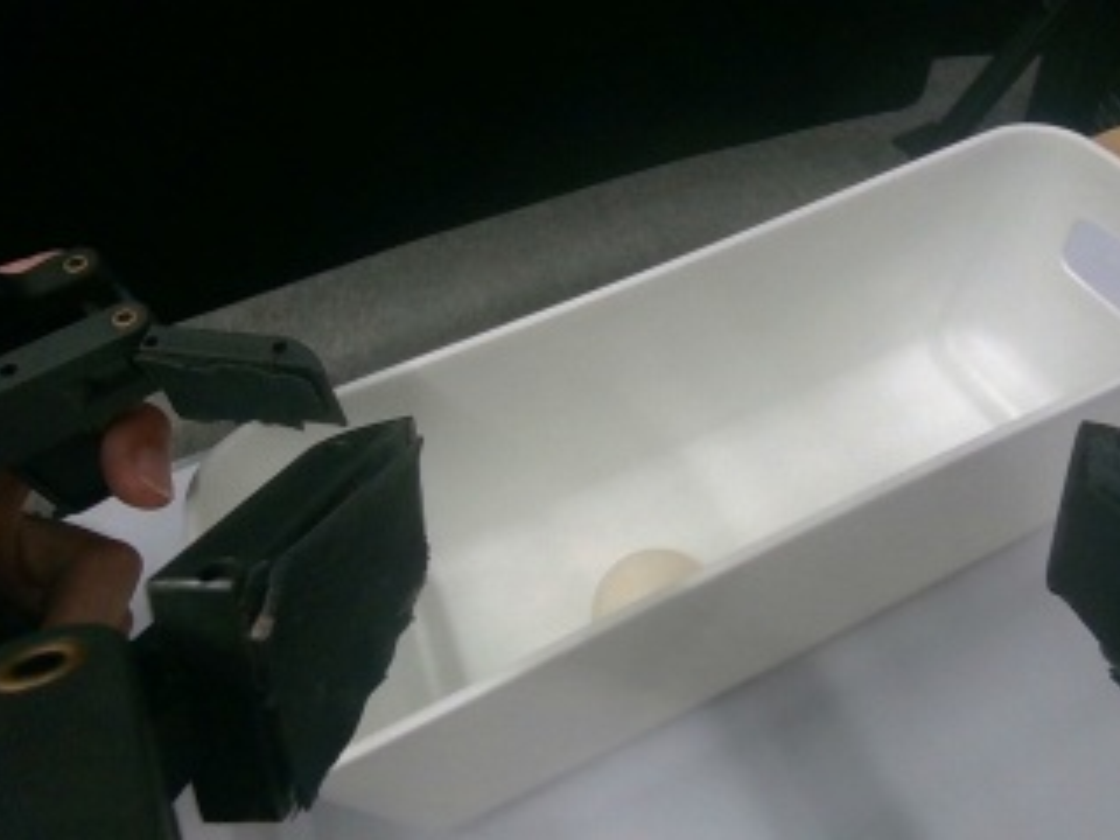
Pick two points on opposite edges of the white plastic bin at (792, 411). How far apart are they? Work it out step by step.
Real size ≈ 11.8 cm
Edges: (666, 266), (844, 623)
Apparent size = sqrt((844 - 666)^2 + (623 - 266)^2) = 399 px
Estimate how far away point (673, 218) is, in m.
1.41
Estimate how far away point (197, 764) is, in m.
0.06
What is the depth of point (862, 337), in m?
0.29
